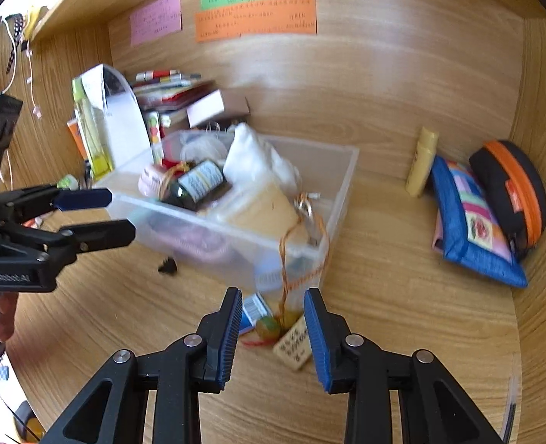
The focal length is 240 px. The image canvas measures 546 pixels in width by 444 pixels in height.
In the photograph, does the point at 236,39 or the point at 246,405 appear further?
the point at 236,39

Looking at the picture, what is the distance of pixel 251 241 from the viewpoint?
0.14 m

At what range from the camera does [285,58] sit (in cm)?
29.9

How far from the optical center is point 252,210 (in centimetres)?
15.7

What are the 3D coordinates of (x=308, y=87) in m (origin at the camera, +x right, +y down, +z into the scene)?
(0.054, -0.204, 0.318)

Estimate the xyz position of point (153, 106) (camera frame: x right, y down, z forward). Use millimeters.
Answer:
(-181, -181, 301)

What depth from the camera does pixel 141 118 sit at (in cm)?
30.2

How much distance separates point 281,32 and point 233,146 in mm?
230

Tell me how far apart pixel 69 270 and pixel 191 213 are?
8.36 inches

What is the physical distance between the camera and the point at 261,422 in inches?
4.56

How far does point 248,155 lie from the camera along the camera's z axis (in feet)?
0.67

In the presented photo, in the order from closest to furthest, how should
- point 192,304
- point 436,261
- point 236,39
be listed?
1. point 192,304
2. point 436,261
3. point 236,39

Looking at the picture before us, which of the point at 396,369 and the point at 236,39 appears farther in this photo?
the point at 236,39

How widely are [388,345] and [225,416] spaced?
0.439 feet

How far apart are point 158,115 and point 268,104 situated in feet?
0.58

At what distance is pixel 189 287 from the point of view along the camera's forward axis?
20.4 cm

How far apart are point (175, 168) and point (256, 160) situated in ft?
0.37

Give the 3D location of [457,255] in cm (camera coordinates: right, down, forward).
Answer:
(17.0, 2.7, 16.9)

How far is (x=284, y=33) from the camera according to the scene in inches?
10.71

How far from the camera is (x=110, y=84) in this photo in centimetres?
26.9

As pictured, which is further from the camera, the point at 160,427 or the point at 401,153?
the point at 401,153

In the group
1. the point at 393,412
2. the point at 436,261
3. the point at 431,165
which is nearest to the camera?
the point at 393,412

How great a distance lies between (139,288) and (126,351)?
0.16 metres
